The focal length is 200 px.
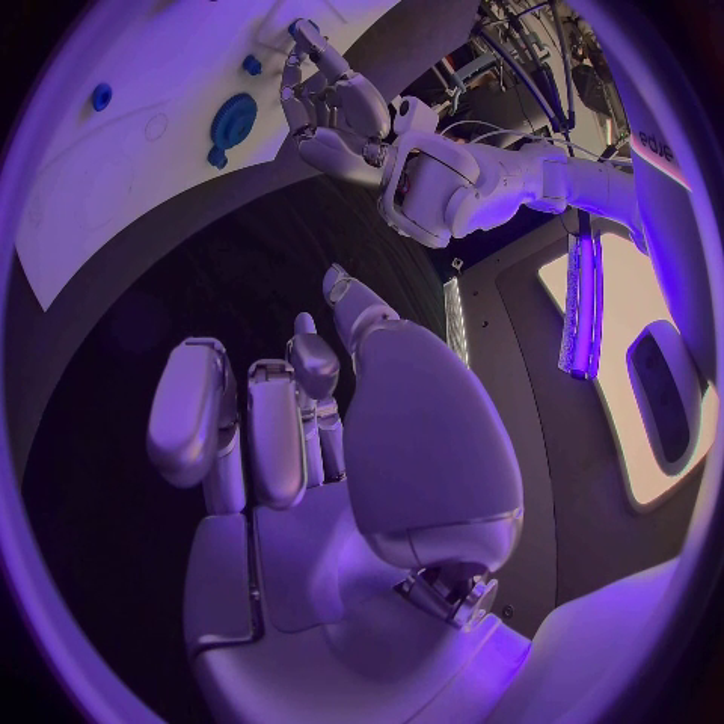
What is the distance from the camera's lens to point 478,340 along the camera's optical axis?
1.652 meters

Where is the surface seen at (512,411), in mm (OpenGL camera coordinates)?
(1085, -285, -1163)

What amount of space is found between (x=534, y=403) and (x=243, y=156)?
1705mm

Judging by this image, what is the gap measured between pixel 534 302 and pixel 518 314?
0.668ft

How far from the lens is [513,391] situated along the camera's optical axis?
3.994 feet

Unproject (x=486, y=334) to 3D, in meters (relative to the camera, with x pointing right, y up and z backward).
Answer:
(1.177, 0.191, -1.625)

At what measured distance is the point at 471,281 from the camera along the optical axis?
212.5 cm

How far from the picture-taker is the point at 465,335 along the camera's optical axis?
5.875 feet

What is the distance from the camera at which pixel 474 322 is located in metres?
1.794

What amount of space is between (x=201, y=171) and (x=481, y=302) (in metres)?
2.274

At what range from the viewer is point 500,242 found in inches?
79.56

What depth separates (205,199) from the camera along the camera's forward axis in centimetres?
23.1

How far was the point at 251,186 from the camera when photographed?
320mm

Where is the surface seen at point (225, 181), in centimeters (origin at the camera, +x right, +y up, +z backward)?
(-21.3, 23.2, -24.1)

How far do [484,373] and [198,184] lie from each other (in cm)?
180.0

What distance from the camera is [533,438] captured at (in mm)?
984
